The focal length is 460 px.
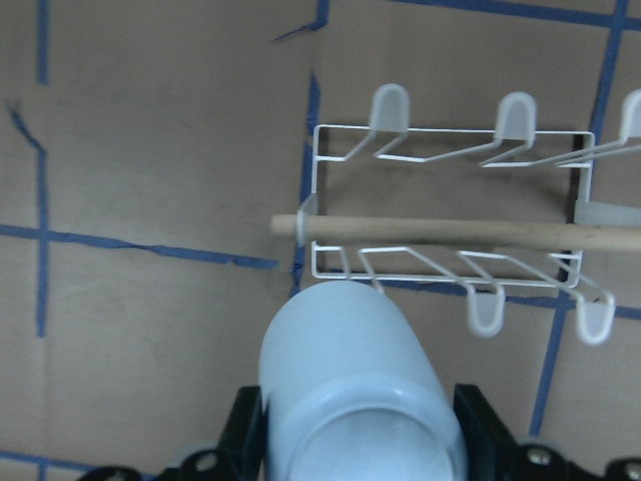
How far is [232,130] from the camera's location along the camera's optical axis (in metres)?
0.40

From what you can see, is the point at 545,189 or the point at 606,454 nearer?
the point at 545,189

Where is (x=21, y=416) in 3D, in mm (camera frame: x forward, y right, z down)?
(461, -306, 179)

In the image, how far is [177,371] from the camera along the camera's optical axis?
0.44 meters

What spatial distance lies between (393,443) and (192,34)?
1.230 ft

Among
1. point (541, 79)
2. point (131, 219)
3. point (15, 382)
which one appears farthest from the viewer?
point (15, 382)

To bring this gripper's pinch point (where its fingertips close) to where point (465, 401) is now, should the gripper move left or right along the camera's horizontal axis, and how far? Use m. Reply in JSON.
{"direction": "right", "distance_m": 0.031}

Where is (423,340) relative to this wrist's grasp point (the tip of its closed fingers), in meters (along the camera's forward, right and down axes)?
(0.263, 0.078, 0.034)

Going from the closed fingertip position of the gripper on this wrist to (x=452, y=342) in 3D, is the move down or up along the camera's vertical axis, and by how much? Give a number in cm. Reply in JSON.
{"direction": "down", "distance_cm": 3.5}

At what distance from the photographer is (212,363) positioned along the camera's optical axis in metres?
0.44

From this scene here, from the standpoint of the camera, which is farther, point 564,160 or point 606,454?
point 606,454

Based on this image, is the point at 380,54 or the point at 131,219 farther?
the point at 131,219

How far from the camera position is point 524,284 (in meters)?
0.40

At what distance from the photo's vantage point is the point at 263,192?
1.340 feet

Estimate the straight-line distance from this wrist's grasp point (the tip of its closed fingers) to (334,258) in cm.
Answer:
25.6

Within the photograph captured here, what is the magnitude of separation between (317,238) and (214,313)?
229 mm

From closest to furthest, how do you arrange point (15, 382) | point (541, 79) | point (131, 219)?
point (541, 79)
point (131, 219)
point (15, 382)

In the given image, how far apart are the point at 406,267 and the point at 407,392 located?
0.968 ft

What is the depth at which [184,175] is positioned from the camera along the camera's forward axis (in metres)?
0.41

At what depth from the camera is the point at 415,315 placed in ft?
1.38

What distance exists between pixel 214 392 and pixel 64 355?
0.493 ft

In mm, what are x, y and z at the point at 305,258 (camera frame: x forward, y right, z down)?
(416, -18, 18)

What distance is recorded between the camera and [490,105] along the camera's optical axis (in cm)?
38.5

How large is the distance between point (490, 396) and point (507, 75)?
11.20 inches

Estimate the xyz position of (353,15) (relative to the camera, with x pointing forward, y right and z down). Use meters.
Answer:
(0.380, 0.022, -0.182)

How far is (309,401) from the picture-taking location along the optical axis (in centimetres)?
12.0

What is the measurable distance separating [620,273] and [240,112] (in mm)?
357
